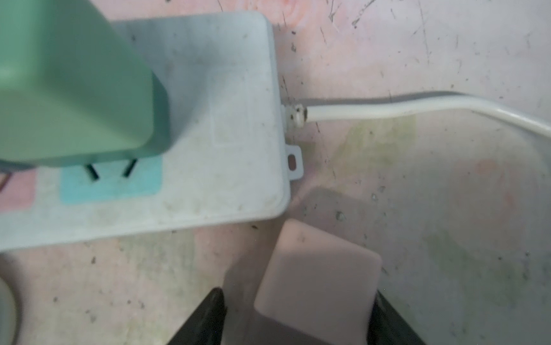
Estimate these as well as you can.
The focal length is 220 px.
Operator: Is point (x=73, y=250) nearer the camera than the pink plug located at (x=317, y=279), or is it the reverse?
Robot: pink plug located at (x=317, y=279)
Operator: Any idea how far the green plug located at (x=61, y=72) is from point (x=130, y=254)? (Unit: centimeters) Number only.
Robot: 8.9
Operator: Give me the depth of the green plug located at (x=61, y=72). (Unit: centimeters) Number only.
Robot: 3.9
